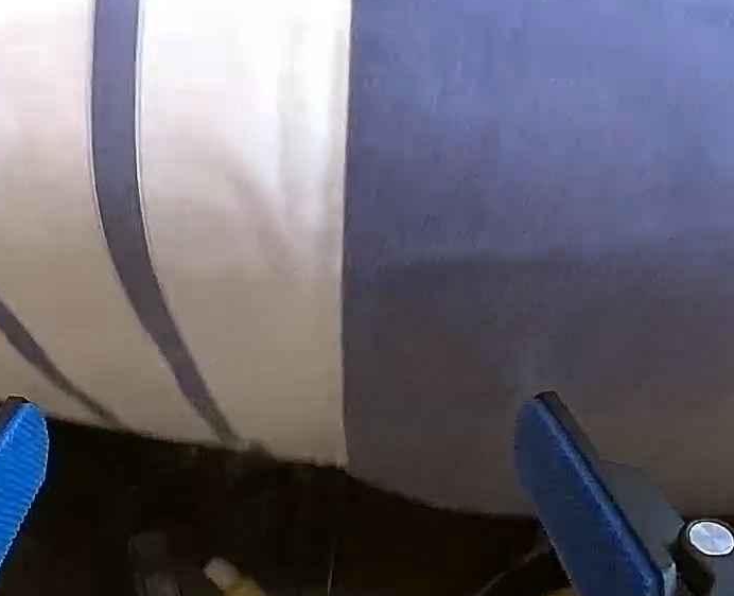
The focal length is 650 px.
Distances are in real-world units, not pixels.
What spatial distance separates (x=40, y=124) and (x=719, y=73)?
144 millimetres

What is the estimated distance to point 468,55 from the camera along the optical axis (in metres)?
0.117

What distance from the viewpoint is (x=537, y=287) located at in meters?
0.131

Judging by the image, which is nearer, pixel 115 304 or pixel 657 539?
pixel 657 539

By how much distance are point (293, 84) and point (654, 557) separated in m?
0.100

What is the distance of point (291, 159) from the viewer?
0.123 meters

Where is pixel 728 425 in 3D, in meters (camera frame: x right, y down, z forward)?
(0.095, 0.035, 0.150)

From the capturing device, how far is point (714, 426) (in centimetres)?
15.1

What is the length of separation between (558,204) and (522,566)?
0.428 meters

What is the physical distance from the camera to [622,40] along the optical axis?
116 millimetres

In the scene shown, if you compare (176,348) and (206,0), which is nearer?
(206,0)

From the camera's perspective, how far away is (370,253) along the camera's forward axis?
13.0cm

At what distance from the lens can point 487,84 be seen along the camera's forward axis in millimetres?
118

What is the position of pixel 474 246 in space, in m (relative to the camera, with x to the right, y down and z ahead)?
(0.021, -0.010, 0.127)

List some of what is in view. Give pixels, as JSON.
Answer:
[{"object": "faint clear plastic box", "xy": [161, 581]}]

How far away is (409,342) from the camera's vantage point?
0.143 meters

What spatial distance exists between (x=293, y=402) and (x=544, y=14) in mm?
114

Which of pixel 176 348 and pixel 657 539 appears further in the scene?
pixel 176 348
